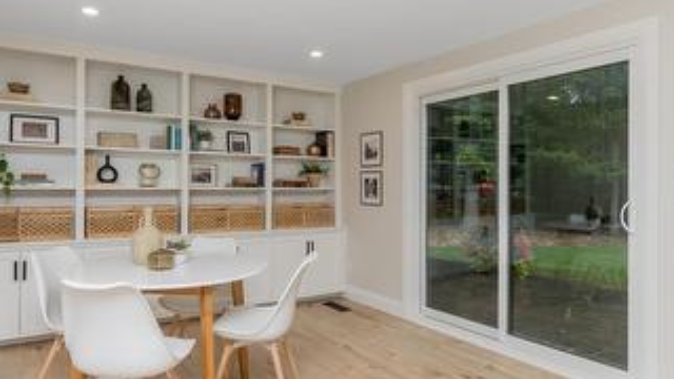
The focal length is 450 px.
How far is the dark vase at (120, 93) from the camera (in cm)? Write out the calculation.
Opposite edges: (120, 74), (120, 110)
Real size ≈ 31.0 cm
Size in the image = 110 - 74 = 36 px
Depth = focal length * real size / size in the image = 450 * 31.0 / 36 = 387.5 cm
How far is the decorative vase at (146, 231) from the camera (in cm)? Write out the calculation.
Opposite edges: (153, 208), (133, 260)
Real size ≈ 32.9 cm
Size in the image = sqrt((153 - 133)^2 + (260 - 208)^2) = 56 px
Depth = focal length * real size / size in the image = 450 * 32.9 / 56 = 264.4 cm
